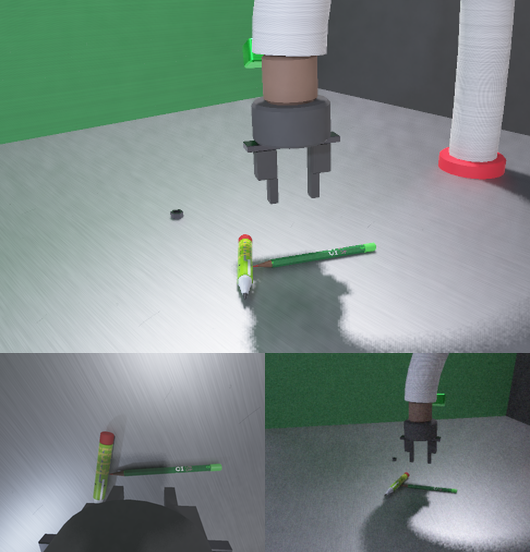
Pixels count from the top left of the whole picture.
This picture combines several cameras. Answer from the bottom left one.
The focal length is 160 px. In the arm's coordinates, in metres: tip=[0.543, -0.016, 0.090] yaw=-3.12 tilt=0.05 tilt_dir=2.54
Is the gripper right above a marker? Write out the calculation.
Marker: at (103, 465)
Spot straight below the gripper: (145, 461)
Error right in the picture ≈ -0.046 m
Error up in the picture ≈ 0.001 m
Picture right, in the arm's axes = (cos(yaw), sin(yaw)) = (cos(-3.12), sin(-3.12)) = (-1.000, -0.022)
Picture up, in the arm's axes = (-sin(yaw), cos(yaw)) = (0.022, -1.000)
Move = error right × picture right + error up × picture up = -0.046 × (-1.000, -0.022) + 0.001 × (0.022, -1.000) = (0.046, 0.000) m
Target = tip + move = (0.543, -0.016) + (0.046, 0.000) = (0.589, -0.016) m
Length of the move = √(0.046² + 0.000²) = 0.046 m
Lined up (within 0.02 m)? 0.046 ≥ 0.02, so no
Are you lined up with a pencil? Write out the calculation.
Pencil: at (169, 470)
Spot straight below the gripper: (145, 461)
Error right in the picture ≈ 0.028 m
Error up in the picture ≈ -0.008 m
Picture right, in the arm's axes = (cos(yaw), sin(yaw)) = (cos(-3.12), sin(-3.12)) = (-1.000, -0.022)
Picture up, in the arm's axes = (-sin(yaw), cos(yaw)) = (0.022, -1.000)
Move = error right × picture right + error up × picture up = 0.028 × (-1.000, -0.022) + (-0.008) × (0.022, -1.000) = (-0.028, 0.007) m
Target = tip + move = (0.543, -0.016) + (-0.028, 0.007) = (0.515, -0.009) m
Length of the move = √((-0.028)² + 0.007²) = 0.029 m
Lined up (within 0.02 m)? 0.029 ≥ 0.02, so no
